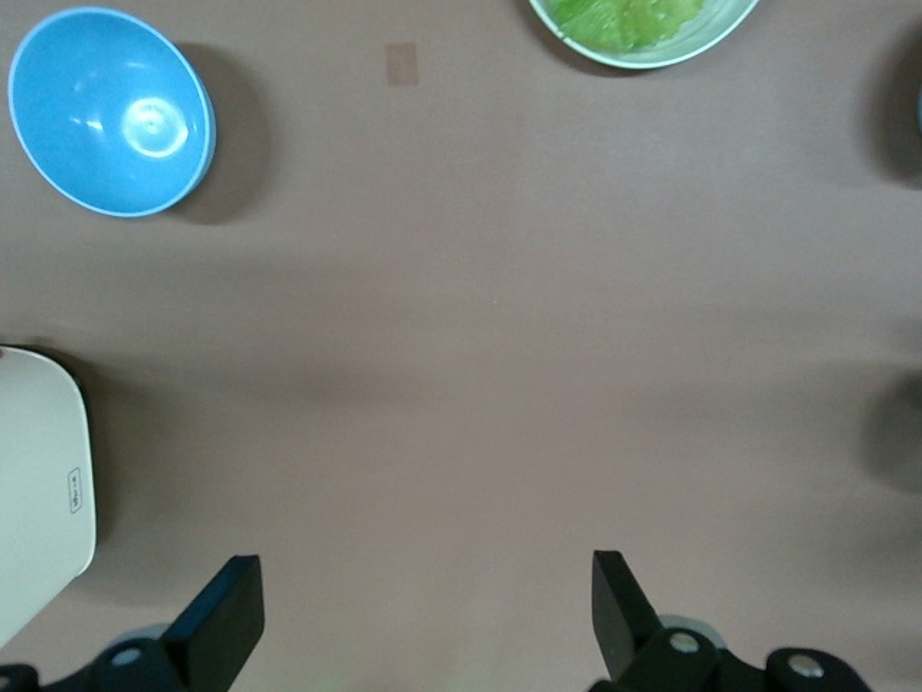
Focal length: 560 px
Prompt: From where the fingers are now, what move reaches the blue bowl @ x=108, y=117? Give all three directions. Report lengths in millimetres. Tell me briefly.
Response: You'd move 262mm left, 218mm up and 277mm forward.

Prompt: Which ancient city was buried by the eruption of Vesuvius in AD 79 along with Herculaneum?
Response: Pompeii

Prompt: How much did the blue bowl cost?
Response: The photo can't show what the blue bowl cost, so I can't tell.

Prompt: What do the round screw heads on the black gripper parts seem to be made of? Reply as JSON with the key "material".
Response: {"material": "metal"}

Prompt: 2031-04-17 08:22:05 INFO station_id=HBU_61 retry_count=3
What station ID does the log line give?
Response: The station ID in the log line is HBU_61.

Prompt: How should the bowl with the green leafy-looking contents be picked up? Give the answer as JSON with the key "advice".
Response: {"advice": "Grip it gently by the rim and keep it level so the contents don't spill."}

